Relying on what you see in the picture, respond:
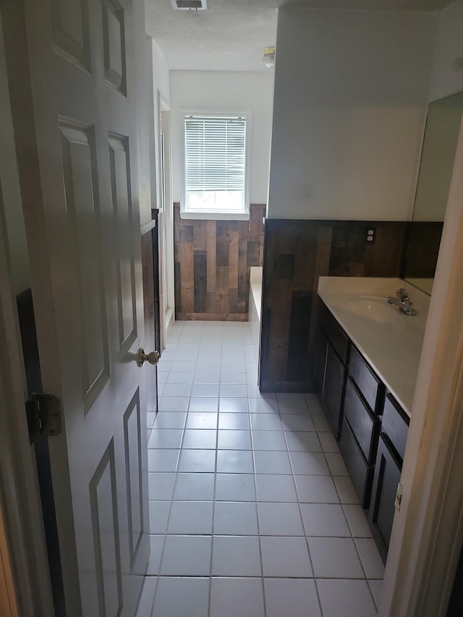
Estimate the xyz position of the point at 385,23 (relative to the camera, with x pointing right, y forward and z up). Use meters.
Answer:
(0.91, 2.56, 1.69)

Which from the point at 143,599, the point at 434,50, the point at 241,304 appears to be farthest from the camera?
the point at 241,304

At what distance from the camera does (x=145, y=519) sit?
170 centimetres

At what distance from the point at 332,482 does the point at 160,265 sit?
2.26 meters

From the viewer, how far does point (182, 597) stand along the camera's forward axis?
1.68 meters

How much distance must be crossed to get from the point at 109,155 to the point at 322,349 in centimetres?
214

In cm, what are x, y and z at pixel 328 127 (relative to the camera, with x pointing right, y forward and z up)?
(61, 275, 115)

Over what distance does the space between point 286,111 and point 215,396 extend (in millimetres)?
1997

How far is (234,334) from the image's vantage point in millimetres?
4430

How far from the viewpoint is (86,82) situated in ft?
3.04

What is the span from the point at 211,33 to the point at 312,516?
3.05 m

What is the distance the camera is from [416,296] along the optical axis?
2717mm

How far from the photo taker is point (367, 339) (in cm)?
217

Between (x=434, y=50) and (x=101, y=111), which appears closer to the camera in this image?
(x=101, y=111)

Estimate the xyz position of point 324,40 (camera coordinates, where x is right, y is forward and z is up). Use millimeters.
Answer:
(558, 2605, 1612)

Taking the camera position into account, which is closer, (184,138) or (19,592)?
(19,592)

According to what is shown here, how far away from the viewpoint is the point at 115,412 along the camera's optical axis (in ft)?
4.04

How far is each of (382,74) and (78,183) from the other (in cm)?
244

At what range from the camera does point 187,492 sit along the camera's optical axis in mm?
2229

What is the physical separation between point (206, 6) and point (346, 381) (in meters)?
2.23

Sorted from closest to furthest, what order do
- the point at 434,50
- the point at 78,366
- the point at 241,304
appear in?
the point at 78,366
the point at 434,50
the point at 241,304

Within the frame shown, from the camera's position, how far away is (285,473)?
2.39 meters

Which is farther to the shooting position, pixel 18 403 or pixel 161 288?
pixel 161 288
